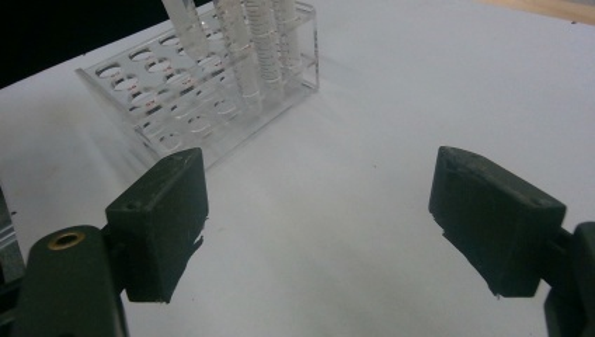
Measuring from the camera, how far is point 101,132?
0.887 feet

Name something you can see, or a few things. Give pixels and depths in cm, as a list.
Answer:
- tubes (242, 42): 20.9 cm

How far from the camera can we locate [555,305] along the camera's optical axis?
2.47 inches

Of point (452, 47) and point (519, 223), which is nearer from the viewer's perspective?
point (519, 223)

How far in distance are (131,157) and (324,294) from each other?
0.186 meters

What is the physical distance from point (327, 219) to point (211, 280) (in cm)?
7.7

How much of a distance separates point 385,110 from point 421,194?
0.283ft

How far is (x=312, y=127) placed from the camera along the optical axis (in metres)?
0.248

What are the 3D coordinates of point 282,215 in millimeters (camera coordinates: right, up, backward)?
(-9, -30, -197)

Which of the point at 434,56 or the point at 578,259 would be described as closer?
the point at 578,259

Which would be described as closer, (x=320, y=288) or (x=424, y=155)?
(x=320, y=288)

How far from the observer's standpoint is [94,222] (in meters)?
0.207

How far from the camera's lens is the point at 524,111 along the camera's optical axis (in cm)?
23.5

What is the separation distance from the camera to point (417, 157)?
216 millimetres

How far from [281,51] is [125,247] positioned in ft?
0.669

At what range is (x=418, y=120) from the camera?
0.791ft

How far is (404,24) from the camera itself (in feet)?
1.123

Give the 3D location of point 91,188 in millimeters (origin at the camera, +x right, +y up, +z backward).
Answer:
(-154, -15, -228)
